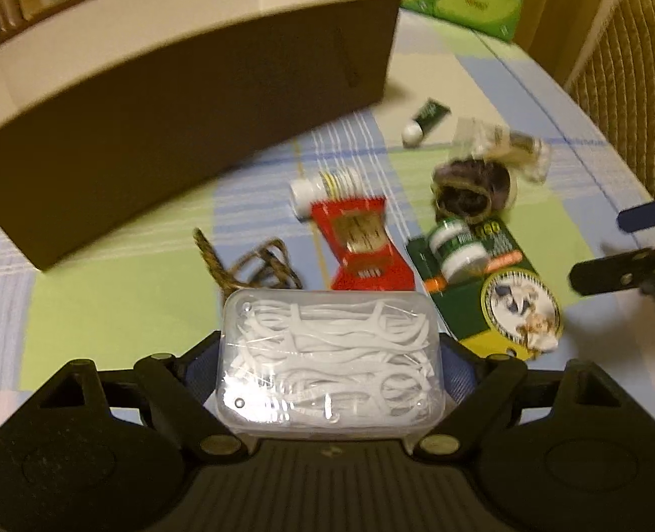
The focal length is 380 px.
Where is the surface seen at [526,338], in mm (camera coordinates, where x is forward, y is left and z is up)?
(209, -125, -47)

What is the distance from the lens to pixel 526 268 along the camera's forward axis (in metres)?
0.243

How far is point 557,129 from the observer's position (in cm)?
34.5

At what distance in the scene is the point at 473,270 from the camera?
0.223 metres

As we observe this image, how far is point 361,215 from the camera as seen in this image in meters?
0.232

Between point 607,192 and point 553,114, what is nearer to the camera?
point 607,192

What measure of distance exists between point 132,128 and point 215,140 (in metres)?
0.066

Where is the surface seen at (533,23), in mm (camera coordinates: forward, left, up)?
(646, -490, 568)

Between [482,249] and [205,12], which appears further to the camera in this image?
[205,12]

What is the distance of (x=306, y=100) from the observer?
0.900 ft

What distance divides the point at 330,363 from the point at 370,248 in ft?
0.350

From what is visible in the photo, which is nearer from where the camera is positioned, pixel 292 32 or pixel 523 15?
pixel 292 32

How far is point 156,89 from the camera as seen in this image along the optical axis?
0.186 metres

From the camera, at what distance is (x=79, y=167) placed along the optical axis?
0.613ft

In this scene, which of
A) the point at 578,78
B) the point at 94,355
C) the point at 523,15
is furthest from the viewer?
the point at 578,78

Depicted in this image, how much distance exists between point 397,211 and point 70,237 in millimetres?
239

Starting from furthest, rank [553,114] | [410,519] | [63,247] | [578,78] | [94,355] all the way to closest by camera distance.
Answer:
1. [578,78]
2. [553,114]
3. [63,247]
4. [94,355]
5. [410,519]

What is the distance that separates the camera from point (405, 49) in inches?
15.91

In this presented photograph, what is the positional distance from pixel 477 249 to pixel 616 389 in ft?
0.503

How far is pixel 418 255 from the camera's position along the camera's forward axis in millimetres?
244

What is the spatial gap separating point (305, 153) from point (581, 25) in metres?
0.922

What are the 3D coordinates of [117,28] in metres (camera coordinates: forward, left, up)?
(0.307, 0.238, 0.263)

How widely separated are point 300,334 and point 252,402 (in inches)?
1.13
